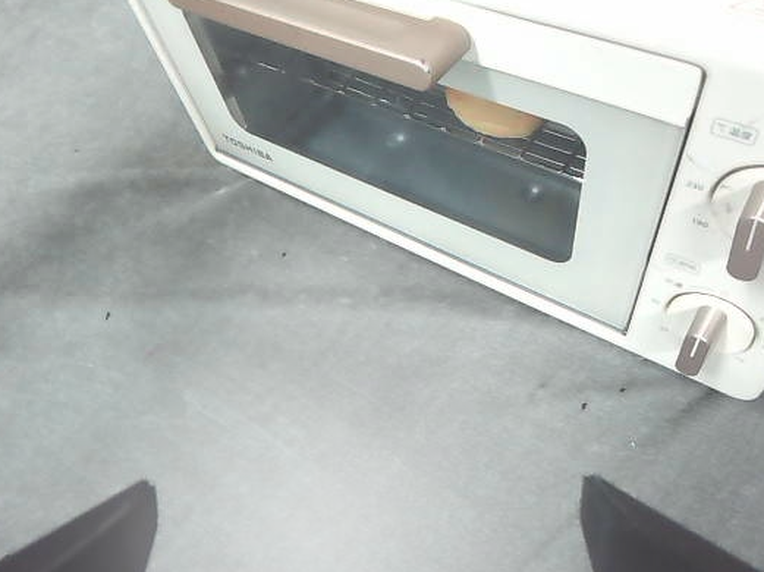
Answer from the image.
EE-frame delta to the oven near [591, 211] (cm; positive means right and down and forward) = (+9.3, -2.2, +17.5)
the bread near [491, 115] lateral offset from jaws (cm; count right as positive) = +5.8
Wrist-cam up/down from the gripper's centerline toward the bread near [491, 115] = up
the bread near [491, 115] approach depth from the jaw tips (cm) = 22.7
